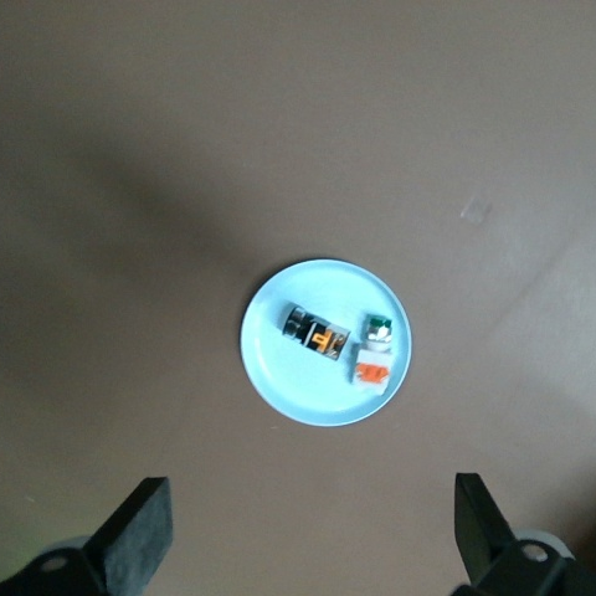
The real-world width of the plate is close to 18.4cm.
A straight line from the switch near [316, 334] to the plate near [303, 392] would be 8.3cm long.
